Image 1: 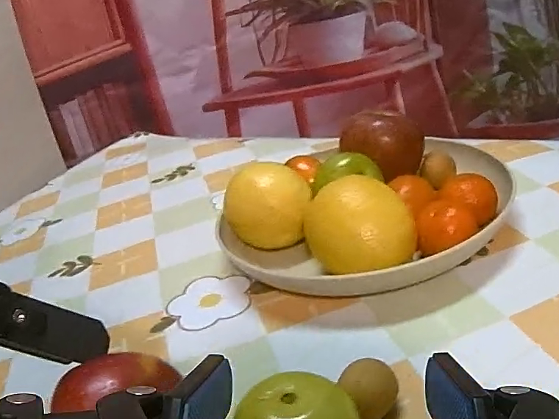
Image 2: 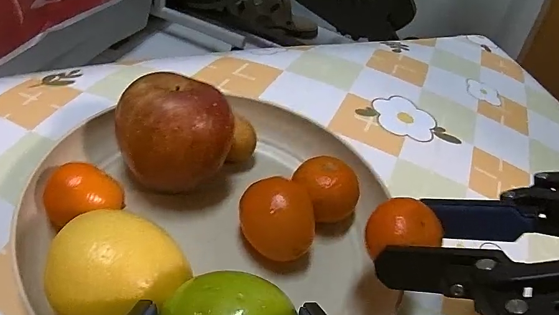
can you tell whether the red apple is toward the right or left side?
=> left
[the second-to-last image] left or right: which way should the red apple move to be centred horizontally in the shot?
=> left
